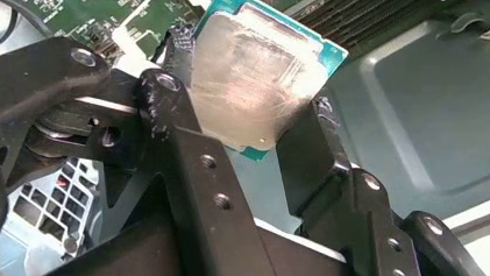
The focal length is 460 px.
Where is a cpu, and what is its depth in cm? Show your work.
Pixel: (246, 76)
Edge pixels: (192, 43), (301, 106)
Size in the image = √((301 - 192)² + (106 - 43)²) = 126 px
Real size ≈ 4.0 cm
Distance = focal length · real size / size in the image = 460 · 4.0 / 126 = 14.6 cm
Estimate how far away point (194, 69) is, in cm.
14.3
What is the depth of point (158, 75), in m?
0.117
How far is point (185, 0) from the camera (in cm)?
28.7
